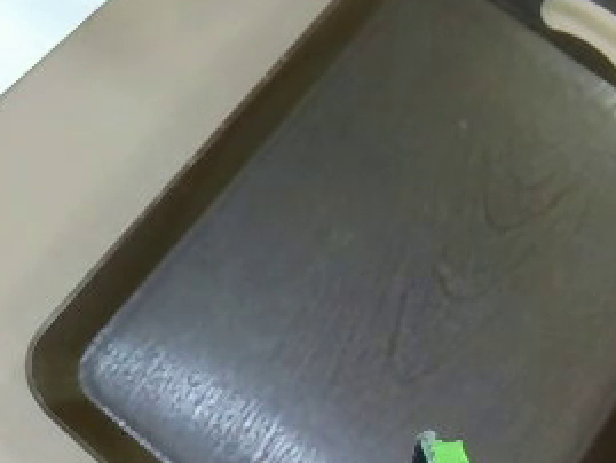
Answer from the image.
**Give me the depth of the spot at pixel column 188, row 118. Answer in centimeters. Just the number.**
49.1

**How far does the camera sit from the spot at pixel column 191, row 40? Answer in centimeters. Just the number.**
50.8

**How much distance separates the camera from the spot at pixel column 44, row 21? Answer in centimeters. Just the number.**
52.2

